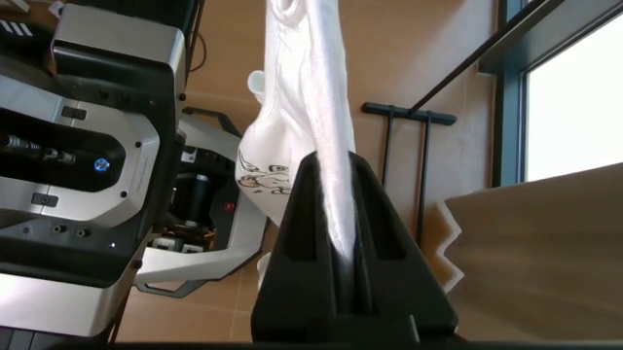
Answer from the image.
### Need the closer of the spot at (485, 178) and the spot at (125, 186) to the camera. Answer in JSON.
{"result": "spot at (125, 186)"}

### What is the depth value of the spot at (82, 225)? In cm, please. Answer in JSON.
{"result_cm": 37.0}

### The spot at (474, 17) and the spot at (191, 109): which one is nearer to the camera? Answer in JSON.
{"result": "spot at (191, 109)"}

### i need the depth for the spot at (121, 18)
In cm, please. Answer in JSON.
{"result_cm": 39.8}

### Tell me how far into the scene the spot at (93, 241) sits, measured from the camera. In cm, please. Answer in JSON.
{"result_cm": 37.1}

### If I drew a straight line from the spot at (125, 186) to the spot at (191, 109), how long would it be? In cm, please. Answer in JSON.
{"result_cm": 74.7}

